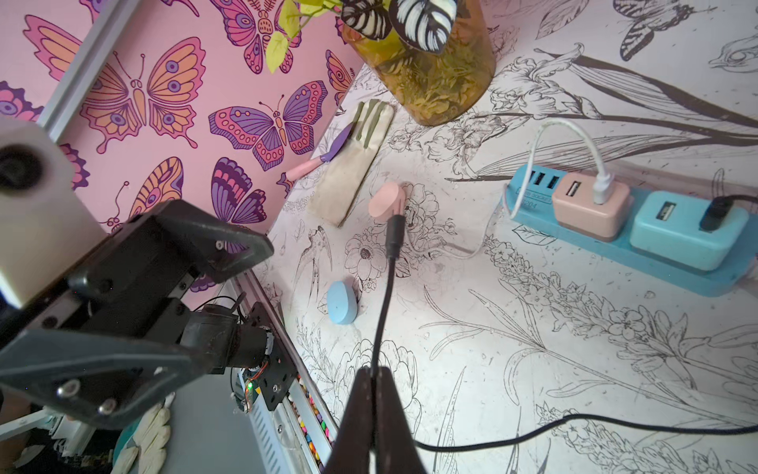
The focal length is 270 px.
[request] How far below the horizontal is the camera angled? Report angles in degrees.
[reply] 45
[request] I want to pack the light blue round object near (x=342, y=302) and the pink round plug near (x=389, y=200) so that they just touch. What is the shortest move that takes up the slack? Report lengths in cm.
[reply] 9.8
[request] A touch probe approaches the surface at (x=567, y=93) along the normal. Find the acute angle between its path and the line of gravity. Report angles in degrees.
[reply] 0
